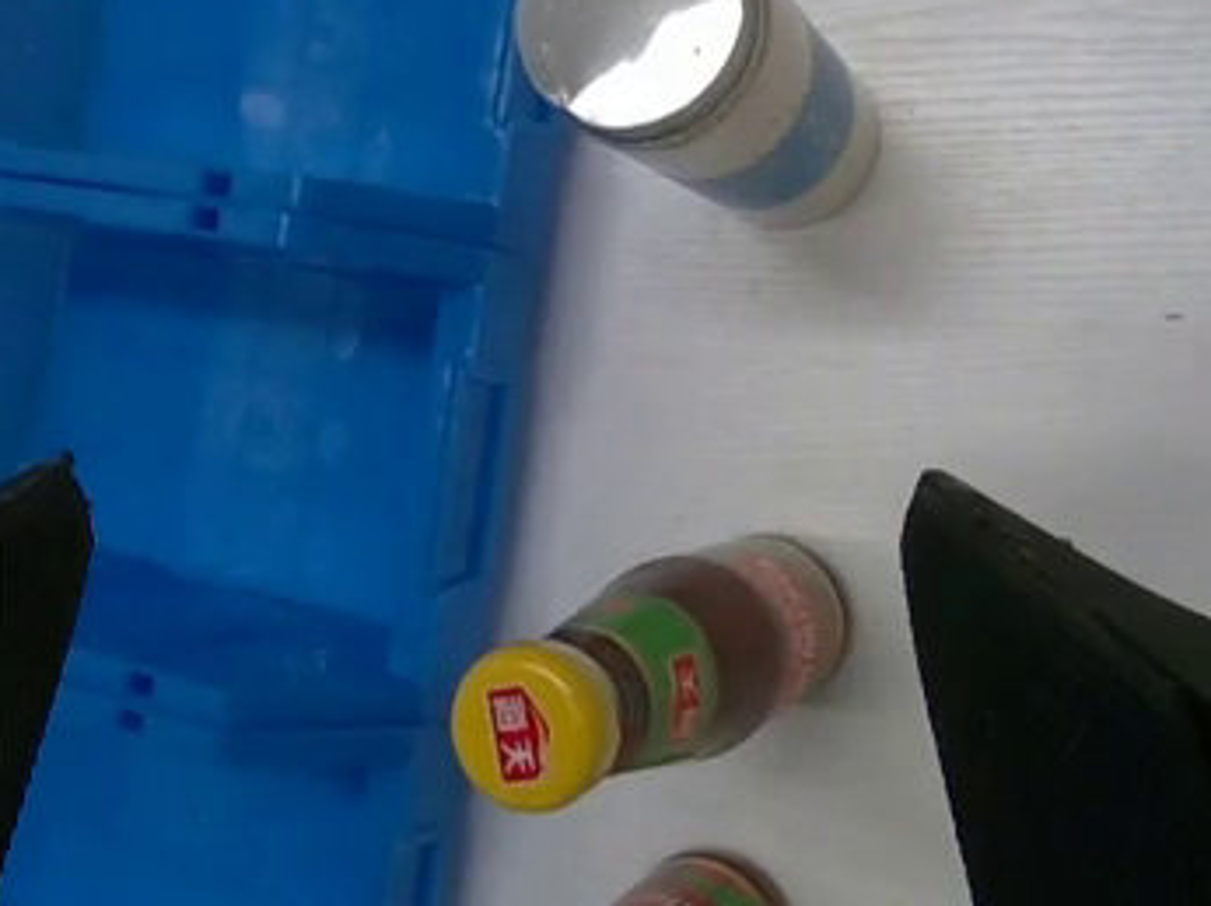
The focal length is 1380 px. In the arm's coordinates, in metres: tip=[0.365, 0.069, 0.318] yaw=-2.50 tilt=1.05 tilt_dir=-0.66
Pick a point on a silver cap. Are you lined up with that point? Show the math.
Silver cap: at (638, 1)
Going straight down, the gripper lands at: (940, 490)
Offset right in the image ≈ -0.043 m
Offset up in the image ≈ 0.112 m
Image right, in the arm's axes = (cos(yaw), sin(yaw)) = (cos(-2.50), sin(-2.50)) = (-0.801, -0.598)
Image up, in the arm's axes = (-sin(yaw), cos(yaw)) = (0.598, -0.801)
Move = offset right × image right + offset up × image up = -0.043 × (-0.801, -0.598) + 0.112 × (0.598, -0.801) = (0.101, -0.064) m
Target = tip + move = (0.365, 0.069) + (0.101, -0.064) = (0.466, 0.005) m
Distance to move = √(0.101² + (-0.064)²) = 0.120 m
Lined up (within 0.02 m)? 0.120 ≥ 0.02, so no
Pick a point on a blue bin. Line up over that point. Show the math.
Blue bin: at (187, 194)
Going straight down, the gripper lands at: (940, 490)
Offset right in the image ≈ -0.203 m
Offset up in the image ≈ 0.086 m
Image right, in the arm's axes = (cos(yaw), sin(yaw)) = (cos(-2.50), sin(-2.50)) = (-0.801, -0.598)
Image up, in the arm's axes = (-sin(yaw), cos(yaw)) = (0.598, -0.801)
Move = offset right × image right + offset up × image up = -0.203 × (-0.801, -0.598) + 0.086 × (0.598, -0.801) = (0.214, 0.053) m
Target = tip + move = (0.365, 0.069) + (0.214, 0.053) = (0.579, 0.122) m
Distance to move = √(0.214² + 0.053²) = 0.220 m
Lined up before the move (within 0.02 m)? 0.220 ≥ 0.02, so no
